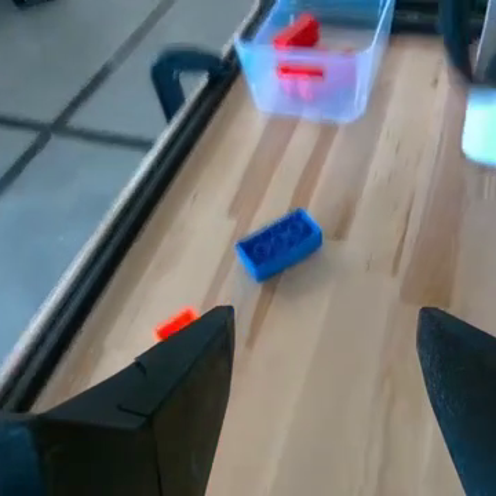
Q: For this image, determine the depth of the blue block @ (x=287, y=240). No need to be exact.
A: About 14 inches.
Q: The blue block @ (x=287, y=240) less wide than 3 inches? Yes or no?
A: Yes.
Q: Compute the real length of the blue block @ (x=287, y=240). No need to be exact.
A: About 3 inches.
